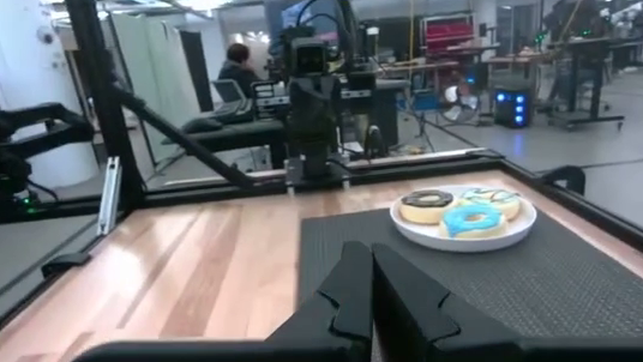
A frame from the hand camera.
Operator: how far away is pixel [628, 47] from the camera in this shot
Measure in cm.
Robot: 405.8 centimetres
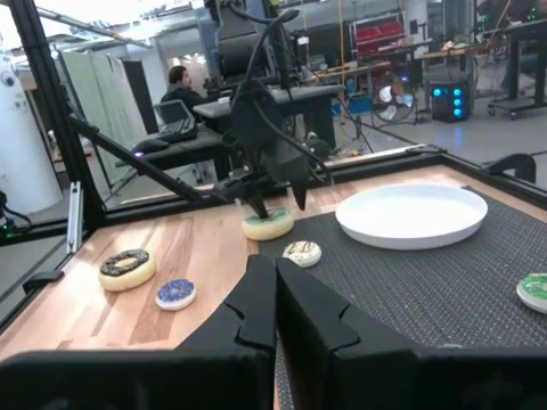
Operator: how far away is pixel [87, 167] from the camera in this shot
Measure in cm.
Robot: 72.4 centimetres
